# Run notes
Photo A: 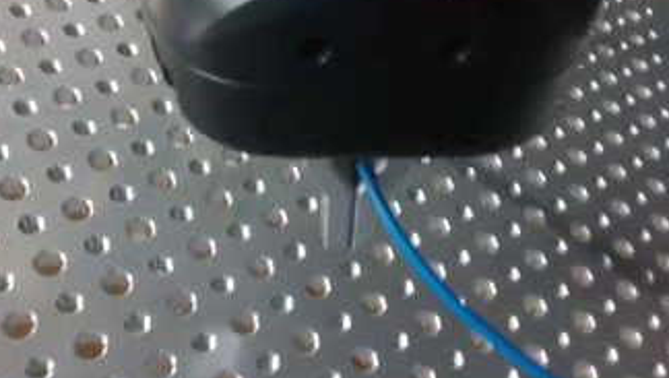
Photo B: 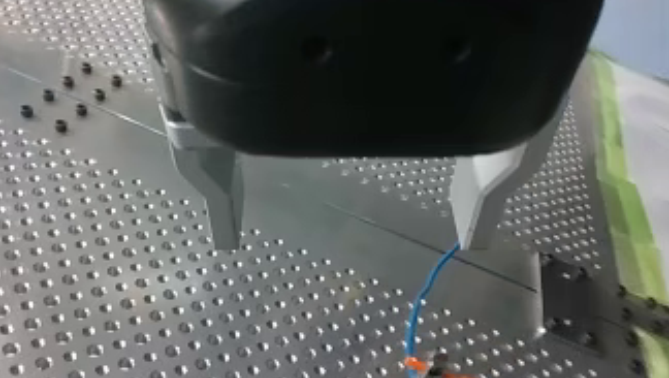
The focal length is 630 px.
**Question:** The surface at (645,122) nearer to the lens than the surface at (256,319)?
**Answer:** No

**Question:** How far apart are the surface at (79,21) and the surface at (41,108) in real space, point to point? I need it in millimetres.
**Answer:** 163 mm

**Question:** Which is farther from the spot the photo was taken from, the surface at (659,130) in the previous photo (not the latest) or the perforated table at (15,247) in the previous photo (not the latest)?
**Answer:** The surface at (659,130) in the previous photo (not the latest)

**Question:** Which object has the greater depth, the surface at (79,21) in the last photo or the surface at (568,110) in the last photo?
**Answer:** The surface at (568,110) in the last photo

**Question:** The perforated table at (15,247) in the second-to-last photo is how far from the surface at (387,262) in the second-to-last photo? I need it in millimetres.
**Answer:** 120 mm

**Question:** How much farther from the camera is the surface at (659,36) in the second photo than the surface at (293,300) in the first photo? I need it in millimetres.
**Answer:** 1016 mm

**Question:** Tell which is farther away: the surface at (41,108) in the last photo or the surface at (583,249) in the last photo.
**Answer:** The surface at (583,249) in the last photo

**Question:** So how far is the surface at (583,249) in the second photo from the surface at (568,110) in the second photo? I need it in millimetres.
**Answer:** 310 mm

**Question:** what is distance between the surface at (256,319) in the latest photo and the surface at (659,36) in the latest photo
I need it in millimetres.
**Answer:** 1103 mm

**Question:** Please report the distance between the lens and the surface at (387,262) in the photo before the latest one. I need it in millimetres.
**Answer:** 221 mm

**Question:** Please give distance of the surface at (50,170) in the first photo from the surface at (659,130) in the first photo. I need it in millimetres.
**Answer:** 270 mm

